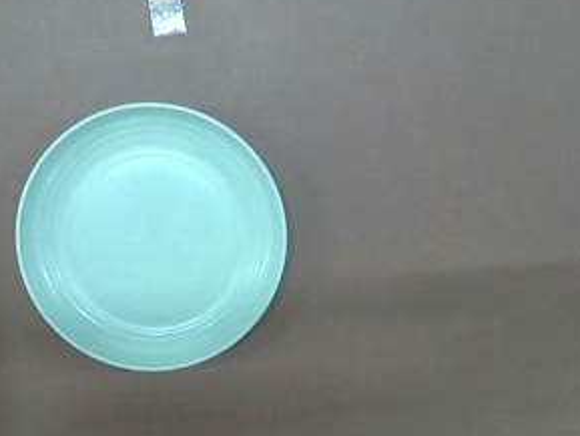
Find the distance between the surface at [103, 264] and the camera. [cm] 57.9 cm.
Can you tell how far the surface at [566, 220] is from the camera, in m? 0.621 m.
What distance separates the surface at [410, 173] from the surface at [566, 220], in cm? 12.7 cm.
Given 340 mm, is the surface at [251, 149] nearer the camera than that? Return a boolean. False
